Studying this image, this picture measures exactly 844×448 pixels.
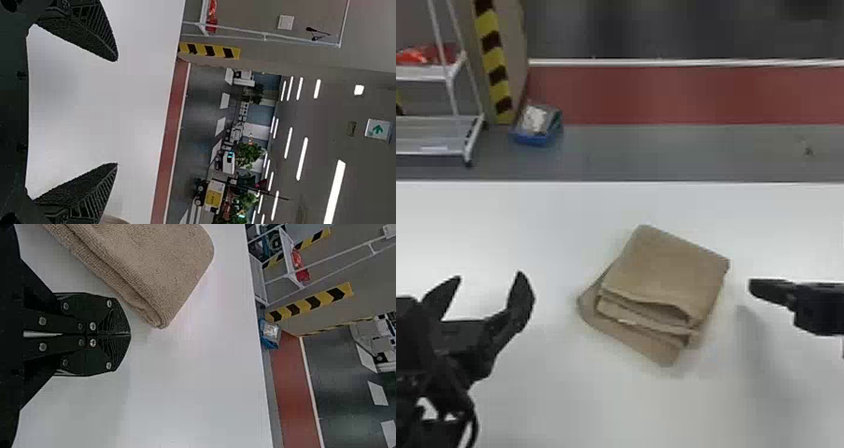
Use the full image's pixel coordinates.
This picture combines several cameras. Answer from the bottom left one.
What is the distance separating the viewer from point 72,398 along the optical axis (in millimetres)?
189

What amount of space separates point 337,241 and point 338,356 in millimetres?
2854

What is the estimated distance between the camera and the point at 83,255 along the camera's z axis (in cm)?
20.9

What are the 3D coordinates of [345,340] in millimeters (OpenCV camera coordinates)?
(3413, 101, 4842)

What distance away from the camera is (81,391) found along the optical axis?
0.638 feet

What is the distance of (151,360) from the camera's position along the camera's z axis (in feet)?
0.84

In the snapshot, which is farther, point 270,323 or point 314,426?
point 314,426

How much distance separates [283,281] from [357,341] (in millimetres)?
4926

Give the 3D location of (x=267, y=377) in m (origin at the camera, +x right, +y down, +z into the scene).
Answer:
(0.682, 0.407, 2.076)

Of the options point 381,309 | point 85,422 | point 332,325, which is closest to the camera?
point 85,422

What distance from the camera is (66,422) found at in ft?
0.59

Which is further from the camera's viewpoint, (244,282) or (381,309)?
(381,309)

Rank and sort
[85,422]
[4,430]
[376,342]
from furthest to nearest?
[376,342], [85,422], [4,430]

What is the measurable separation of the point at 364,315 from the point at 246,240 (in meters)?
2.22

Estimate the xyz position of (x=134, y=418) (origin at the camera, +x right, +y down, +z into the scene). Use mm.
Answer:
(-65, 86, 223)

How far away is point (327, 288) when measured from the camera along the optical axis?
184.4 cm

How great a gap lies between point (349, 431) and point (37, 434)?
4.16m

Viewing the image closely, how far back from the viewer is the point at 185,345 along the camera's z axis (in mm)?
299

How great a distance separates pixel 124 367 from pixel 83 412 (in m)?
0.06

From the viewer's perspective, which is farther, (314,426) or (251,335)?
(314,426)

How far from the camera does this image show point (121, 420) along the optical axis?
213mm

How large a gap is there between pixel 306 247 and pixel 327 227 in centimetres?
24.1

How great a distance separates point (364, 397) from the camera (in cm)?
451.9
